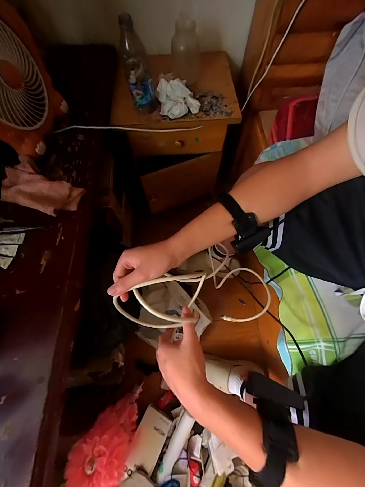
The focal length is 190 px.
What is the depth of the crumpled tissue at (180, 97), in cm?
54.3
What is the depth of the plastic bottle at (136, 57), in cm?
47.2
